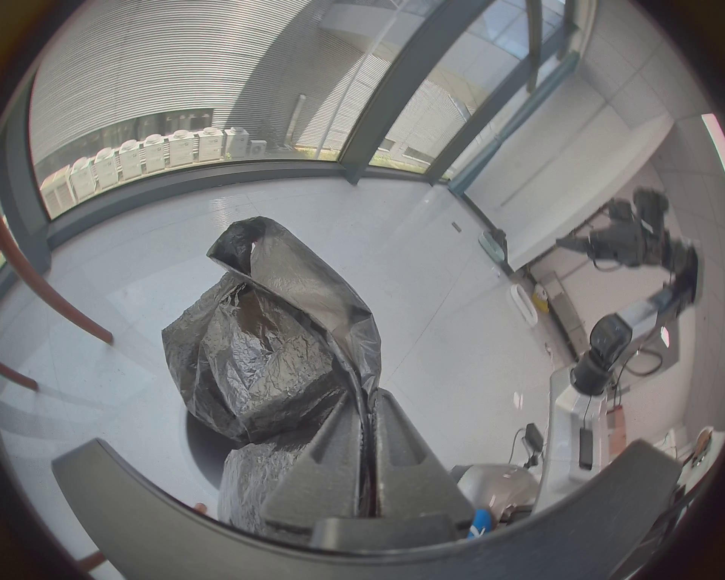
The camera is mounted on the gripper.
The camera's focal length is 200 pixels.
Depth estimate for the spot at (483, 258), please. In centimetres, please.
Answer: 162.8 centimetres.
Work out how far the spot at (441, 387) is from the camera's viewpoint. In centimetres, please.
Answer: 65.3 centimetres.
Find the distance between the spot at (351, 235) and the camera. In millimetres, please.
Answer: 855 millimetres.
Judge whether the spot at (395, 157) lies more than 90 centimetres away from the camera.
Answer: Yep.
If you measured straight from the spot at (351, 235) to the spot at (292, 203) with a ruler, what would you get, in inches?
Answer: 11.7 inches.
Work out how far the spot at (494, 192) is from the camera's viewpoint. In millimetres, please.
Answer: 2266 millimetres.
